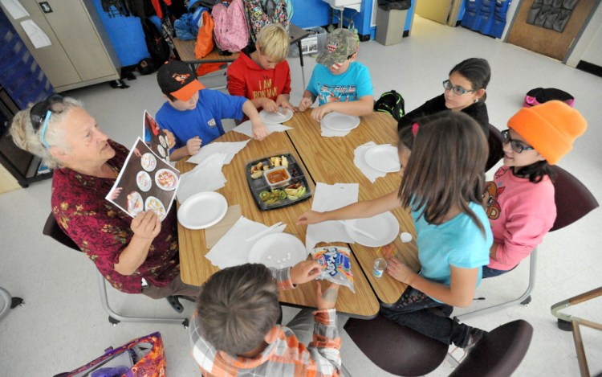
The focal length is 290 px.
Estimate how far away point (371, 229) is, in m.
1.287
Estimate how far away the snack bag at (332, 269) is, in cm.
109.6
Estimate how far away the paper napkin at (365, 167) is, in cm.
161.9
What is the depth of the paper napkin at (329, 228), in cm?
139.7
